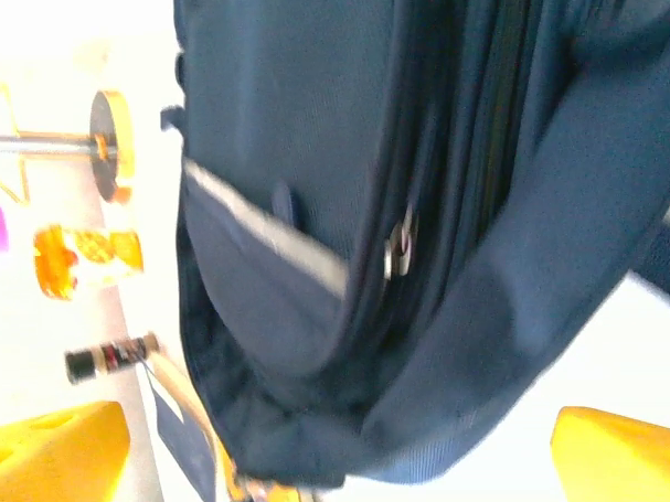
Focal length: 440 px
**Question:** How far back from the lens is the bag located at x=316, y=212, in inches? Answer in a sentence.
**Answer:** The bag located at x=316, y=212 appears at a camera distance of 6.7 in.

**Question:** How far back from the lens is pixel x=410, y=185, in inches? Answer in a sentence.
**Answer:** Pixel x=410, y=185 appears at a camera distance of 5.5 in.

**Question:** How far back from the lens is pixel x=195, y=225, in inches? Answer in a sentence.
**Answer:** Pixel x=195, y=225 appears at a camera distance of 10.5 in.

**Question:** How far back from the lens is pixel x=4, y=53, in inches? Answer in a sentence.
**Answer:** Pixel x=4, y=53 appears at a camera distance of 22.1 in.

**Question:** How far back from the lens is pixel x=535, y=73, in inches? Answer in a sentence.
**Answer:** Pixel x=535, y=73 appears at a camera distance of 4.5 in.

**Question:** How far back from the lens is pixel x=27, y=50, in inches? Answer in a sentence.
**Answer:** Pixel x=27, y=50 appears at a camera distance of 22.2 in.

